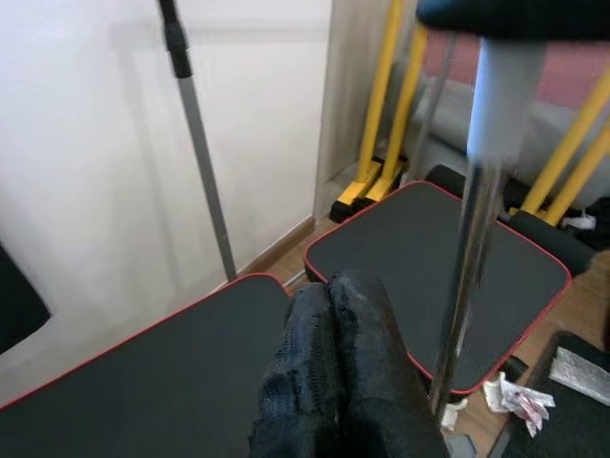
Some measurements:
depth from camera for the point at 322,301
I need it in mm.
88 mm.
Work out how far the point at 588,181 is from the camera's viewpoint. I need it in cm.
105.7 cm.
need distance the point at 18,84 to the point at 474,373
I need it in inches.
24.0 in.
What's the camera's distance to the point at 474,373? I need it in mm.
416 mm.
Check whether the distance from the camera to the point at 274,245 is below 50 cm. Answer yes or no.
No.
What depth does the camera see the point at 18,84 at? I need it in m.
0.449 m.
